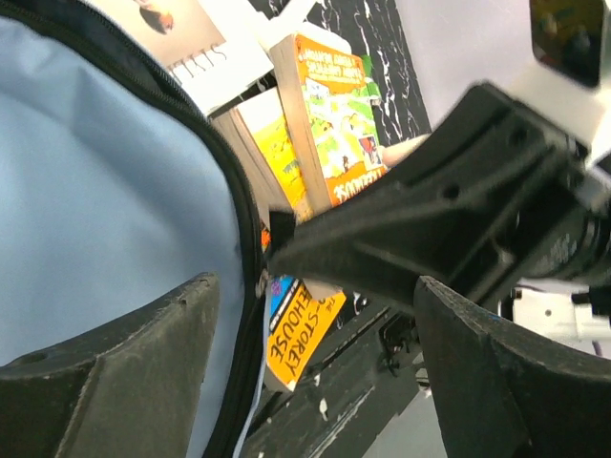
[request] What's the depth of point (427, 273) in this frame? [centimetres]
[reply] 18.7 cm.
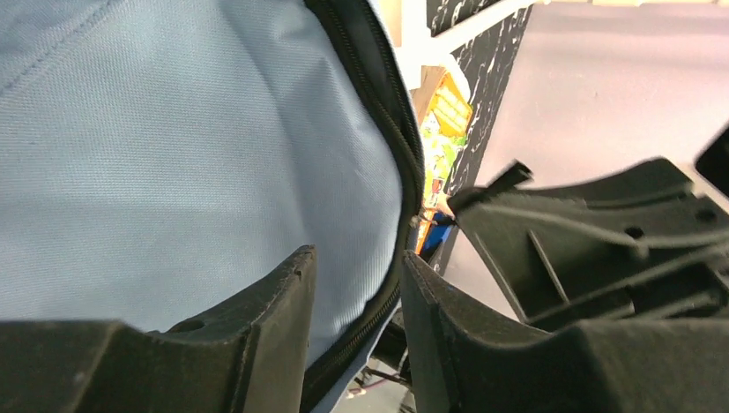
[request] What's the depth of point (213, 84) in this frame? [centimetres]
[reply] 16.0 cm.
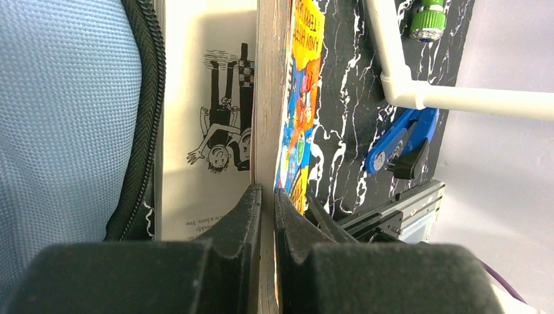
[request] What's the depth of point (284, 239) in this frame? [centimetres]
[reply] 8.1 cm.
